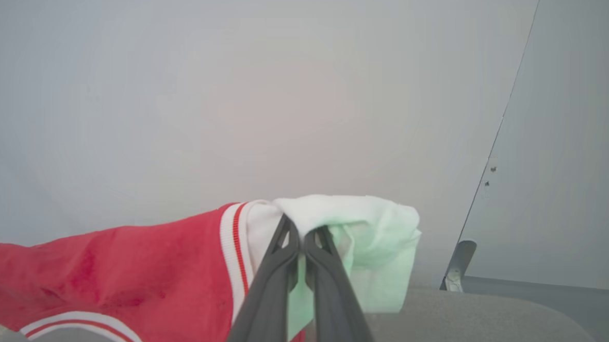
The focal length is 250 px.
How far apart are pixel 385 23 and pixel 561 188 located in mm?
480

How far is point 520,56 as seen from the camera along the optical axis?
1.235ft

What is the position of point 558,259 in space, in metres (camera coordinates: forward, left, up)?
(0.600, -0.612, -0.214)

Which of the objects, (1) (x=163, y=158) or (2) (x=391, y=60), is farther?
(1) (x=163, y=158)

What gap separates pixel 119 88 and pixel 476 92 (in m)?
0.671

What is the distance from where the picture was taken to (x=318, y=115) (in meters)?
0.475

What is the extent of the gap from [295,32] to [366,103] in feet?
0.555

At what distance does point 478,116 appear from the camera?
0.443 metres

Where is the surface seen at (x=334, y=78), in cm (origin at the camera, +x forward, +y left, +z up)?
(43.8, -5.2, 15.9)

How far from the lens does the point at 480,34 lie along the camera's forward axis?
0.372 m

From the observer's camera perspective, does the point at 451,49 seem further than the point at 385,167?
No

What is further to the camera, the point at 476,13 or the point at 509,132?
the point at 509,132

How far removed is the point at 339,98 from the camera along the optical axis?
1.486 ft

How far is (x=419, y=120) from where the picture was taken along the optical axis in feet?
1.496

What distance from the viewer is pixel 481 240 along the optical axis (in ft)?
1.962

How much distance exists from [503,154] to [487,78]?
0.160 meters

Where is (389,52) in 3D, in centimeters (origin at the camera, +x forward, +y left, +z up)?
(40.8, -13.5, 19.0)

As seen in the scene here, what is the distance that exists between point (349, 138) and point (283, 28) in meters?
0.223

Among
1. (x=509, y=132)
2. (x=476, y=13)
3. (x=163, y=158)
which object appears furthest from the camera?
(x=163, y=158)

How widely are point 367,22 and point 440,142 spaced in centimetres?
25.0

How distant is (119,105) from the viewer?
0.526 m

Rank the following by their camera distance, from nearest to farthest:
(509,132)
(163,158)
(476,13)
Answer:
(476,13), (509,132), (163,158)

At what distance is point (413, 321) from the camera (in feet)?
1.319
